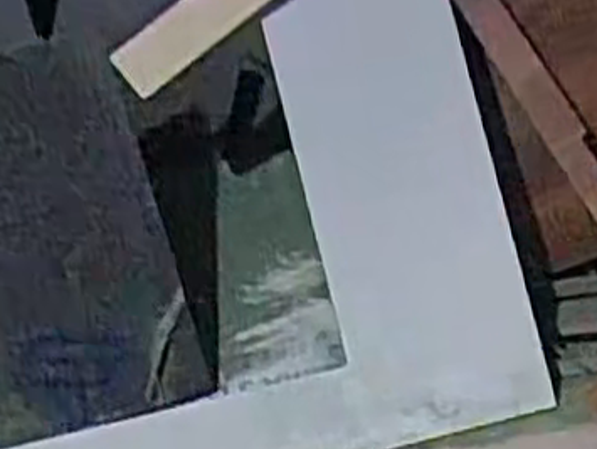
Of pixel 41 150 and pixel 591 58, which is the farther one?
pixel 591 58

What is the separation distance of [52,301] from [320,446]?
29.5 centimetres

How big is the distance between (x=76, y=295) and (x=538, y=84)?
52.6cm

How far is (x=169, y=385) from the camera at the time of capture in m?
1.222

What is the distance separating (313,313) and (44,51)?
0.390 metres

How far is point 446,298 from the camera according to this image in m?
1.302

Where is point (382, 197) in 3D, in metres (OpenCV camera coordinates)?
(0.090, -0.029, 1.297)

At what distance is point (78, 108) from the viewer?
1193 mm

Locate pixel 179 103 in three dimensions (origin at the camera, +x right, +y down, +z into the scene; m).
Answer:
(-0.122, -0.123, 1.257)

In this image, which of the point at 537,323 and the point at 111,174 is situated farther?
the point at 537,323

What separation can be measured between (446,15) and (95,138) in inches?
14.39

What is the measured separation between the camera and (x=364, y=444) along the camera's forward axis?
1.187 meters

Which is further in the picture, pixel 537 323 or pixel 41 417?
pixel 537 323

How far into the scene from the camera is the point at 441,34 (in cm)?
125.9

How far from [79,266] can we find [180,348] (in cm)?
13.0

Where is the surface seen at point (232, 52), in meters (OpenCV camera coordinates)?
(-0.068, -0.178, 1.277)

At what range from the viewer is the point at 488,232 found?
1.299 meters

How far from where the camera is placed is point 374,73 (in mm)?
1320

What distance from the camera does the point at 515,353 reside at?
4.263ft

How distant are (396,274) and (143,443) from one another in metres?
0.327

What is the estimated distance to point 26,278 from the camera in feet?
3.871
